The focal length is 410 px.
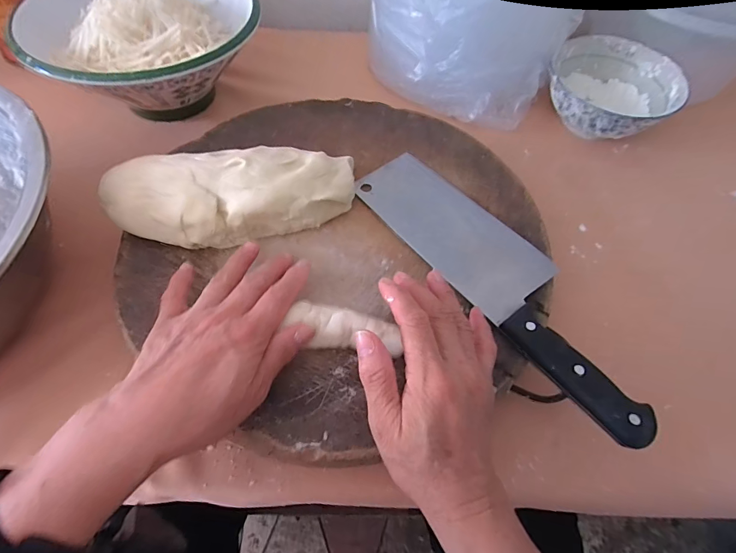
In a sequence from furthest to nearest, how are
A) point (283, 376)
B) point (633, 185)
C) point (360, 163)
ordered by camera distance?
point (633, 185) → point (360, 163) → point (283, 376)

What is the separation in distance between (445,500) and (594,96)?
0.51m

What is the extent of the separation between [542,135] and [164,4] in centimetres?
44.0

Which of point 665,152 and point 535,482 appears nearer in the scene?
point 535,482

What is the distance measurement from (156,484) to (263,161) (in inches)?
9.69

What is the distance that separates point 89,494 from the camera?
18.8 centimetres

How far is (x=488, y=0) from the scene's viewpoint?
40.1cm

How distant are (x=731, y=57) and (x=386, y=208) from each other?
48.2cm

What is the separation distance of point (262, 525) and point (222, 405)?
80.1cm

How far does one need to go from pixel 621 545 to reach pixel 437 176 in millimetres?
972

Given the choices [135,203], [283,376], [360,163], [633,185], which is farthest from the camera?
[633,185]

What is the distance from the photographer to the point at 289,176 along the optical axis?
1.052 ft

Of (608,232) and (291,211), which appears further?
(608,232)

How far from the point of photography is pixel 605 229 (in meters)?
0.41

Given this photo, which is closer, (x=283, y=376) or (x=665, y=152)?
(x=283, y=376)

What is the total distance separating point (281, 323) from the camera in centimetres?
27.4

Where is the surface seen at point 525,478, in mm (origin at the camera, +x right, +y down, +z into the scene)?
(113, 146, 293)

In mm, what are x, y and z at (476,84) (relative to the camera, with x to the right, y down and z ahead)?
(124, -219, 464)

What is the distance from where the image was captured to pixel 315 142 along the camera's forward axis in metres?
0.41

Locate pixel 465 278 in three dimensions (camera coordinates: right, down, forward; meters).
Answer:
(0.078, 0.002, 0.324)

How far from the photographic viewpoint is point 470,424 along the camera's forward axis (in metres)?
0.23

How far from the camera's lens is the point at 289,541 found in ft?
2.80

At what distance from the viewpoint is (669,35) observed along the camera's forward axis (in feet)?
1.62
